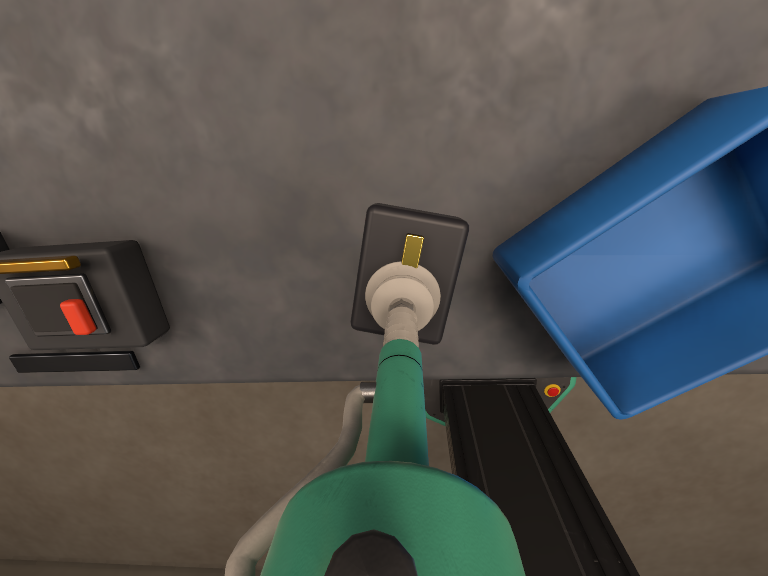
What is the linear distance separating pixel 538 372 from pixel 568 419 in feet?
3.947

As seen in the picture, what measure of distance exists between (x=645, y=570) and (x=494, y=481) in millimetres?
1829

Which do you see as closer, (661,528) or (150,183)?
(150,183)

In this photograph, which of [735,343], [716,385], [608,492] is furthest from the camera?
[608,492]

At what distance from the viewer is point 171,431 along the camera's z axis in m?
1.530

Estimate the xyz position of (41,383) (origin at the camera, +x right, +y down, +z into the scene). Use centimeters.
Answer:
(-48.7, 13.6, 45.0)

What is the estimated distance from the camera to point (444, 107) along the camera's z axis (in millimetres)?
285

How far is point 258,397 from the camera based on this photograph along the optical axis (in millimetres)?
1409

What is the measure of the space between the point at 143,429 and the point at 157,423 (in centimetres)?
9.5

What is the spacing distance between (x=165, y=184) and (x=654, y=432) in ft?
5.993

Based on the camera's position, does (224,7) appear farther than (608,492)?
No

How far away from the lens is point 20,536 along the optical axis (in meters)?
1.976

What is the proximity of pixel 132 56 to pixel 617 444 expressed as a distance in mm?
1858

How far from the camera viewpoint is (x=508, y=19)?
25.9 centimetres

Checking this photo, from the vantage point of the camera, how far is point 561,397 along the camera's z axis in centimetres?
99.3

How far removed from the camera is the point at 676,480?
1412mm

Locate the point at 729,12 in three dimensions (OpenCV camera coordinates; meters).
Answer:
(0.270, -0.215, 0.247)

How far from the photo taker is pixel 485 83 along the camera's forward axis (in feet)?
0.907

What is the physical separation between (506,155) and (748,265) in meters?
0.265

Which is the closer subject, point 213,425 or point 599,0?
point 599,0

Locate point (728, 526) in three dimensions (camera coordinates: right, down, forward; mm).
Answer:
(1628, 1127, 1495)

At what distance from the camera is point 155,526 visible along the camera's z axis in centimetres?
183.1

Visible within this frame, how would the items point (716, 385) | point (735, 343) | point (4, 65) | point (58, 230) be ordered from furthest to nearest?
point (716, 385) → point (58, 230) → point (4, 65) → point (735, 343)
